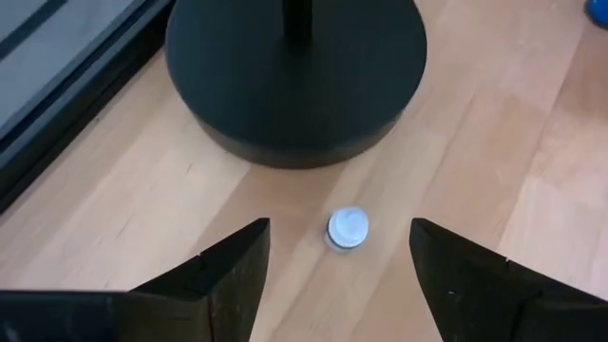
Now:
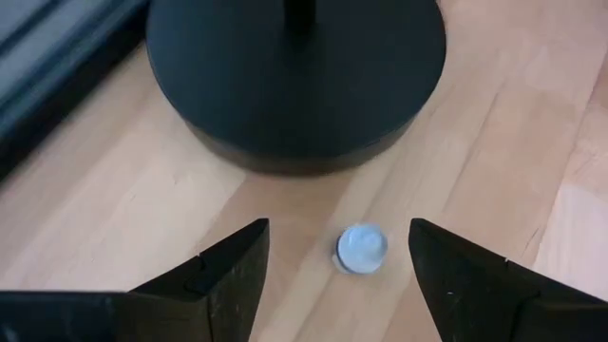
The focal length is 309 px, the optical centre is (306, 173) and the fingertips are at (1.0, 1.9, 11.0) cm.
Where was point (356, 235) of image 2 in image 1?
[343, 214]
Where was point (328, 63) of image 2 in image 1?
[322, 67]
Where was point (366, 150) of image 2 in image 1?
[355, 146]
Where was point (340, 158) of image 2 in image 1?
[332, 152]
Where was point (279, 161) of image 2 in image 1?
[279, 155]
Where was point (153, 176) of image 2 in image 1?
[167, 168]
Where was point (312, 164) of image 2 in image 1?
[307, 158]
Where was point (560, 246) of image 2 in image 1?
[521, 231]
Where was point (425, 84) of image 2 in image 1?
[408, 83]
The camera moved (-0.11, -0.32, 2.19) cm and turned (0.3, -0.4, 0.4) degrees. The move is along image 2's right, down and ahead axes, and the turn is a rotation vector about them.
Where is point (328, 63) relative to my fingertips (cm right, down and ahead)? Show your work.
Match in image 1: (322, 67)
Lens distortion: small
Corrected for the turn = (322, 67) rotated by (-0.3, 0.4, -0.4) degrees = (323, 69)
Shift in y = 69 - 63 = 6 px, too small to triangulate
Depth by eye: about 15.1 cm
Right of the camera = (x - centre x) * depth / focal length = (328 - 306) * 15.1 / 309 = 1.1 cm
Down from the camera = (y - centre y) * depth / focal length = (63 - 173) * 15.1 / 309 = -5.4 cm
From the fingertips = (right, down, depth) - fingertips = (1.1, -5.4, 15.1) - (1.0, 1.9, 11.0) = (0.1, -7.3, 4.1) cm
Between the fingers? no
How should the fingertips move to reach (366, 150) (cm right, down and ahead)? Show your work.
Match in image 1: (355, 146)
Lens distortion: small
Corrected for the turn = (355, 146) rotated by (-0.3, 0.4, -0.4) degrees = (357, 147)
Shift in x = 357 - 366 = -9 px, too small to triangulate
Depth by eye: about 14.4 cm
Right of the camera = (x - centre x) * depth / focal length = (366 - 306) * 14.4 / 309 = 2.8 cm
Down from the camera = (y - centre y) * depth / focal length = (150 - 173) * 14.4 / 309 = -1.1 cm
From the fingertips = (right, down, depth) - fingertips = (2.8, -1.1, 14.4) - (1.0, 1.9, 11.0) = (1.8, -3.0, 3.4) cm
Between the fingers? no
